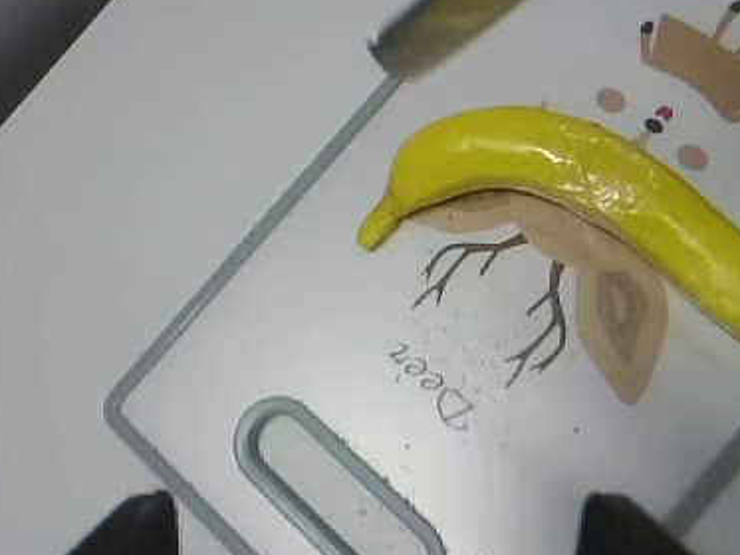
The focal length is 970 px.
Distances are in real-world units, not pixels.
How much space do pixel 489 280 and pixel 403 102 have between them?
95mm

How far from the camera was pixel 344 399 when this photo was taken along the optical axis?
0.429 meters

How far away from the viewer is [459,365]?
42.2cm

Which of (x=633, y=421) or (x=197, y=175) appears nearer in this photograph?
(x=633, y=421)

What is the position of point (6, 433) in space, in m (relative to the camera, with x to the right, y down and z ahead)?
(-0.173, 0.075, 0.463)

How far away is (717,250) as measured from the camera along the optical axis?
0.380 metres

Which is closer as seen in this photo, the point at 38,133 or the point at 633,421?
the point at 633,421

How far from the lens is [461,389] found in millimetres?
419

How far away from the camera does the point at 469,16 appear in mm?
457

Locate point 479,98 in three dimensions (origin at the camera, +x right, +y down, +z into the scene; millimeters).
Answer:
(50, -82, 447)

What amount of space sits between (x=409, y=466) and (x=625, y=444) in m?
0.091

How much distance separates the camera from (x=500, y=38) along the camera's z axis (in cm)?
45.1

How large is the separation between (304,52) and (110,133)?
0.345ft

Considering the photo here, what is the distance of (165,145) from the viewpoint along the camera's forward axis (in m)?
0.479

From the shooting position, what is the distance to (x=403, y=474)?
416 millimetres

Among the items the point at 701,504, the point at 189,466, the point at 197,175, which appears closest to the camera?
the point at 701,504

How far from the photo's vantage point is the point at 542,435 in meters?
0.409

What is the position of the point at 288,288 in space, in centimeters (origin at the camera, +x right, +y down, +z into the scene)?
(-3.7, 0.5, 44.5)

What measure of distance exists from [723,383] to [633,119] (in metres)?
0.120

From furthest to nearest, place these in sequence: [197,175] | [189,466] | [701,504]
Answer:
[197,175], [189,466], [701,504]

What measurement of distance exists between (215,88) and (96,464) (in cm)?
19.0

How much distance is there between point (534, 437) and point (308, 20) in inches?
8.93

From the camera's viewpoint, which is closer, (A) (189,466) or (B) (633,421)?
(B) (633,421)
